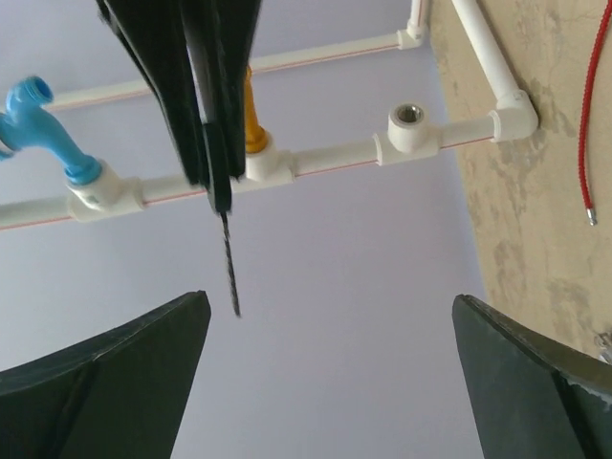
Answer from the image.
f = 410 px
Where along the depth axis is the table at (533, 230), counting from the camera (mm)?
Around 460 mm.

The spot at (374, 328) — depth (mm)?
Somewhere near 710 mm.

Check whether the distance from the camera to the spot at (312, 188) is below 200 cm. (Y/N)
Y

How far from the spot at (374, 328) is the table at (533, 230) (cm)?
My estimate is 33.7 cm.

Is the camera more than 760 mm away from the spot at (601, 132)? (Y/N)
N

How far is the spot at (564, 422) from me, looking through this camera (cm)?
Depth: 6.7 cm.

